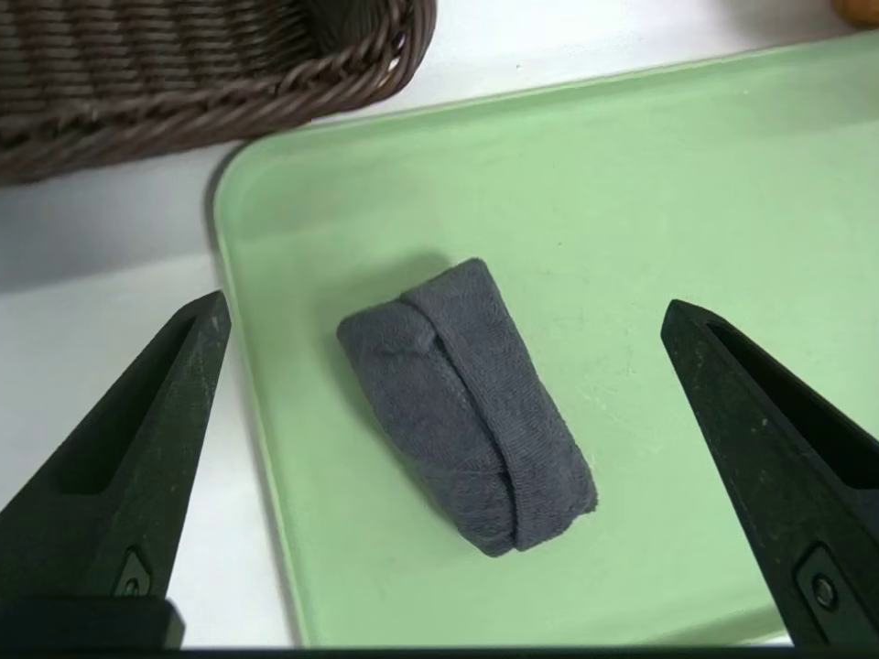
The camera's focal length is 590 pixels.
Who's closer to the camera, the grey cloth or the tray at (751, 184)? grey cloth
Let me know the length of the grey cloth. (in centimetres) 10.8
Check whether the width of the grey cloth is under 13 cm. yes
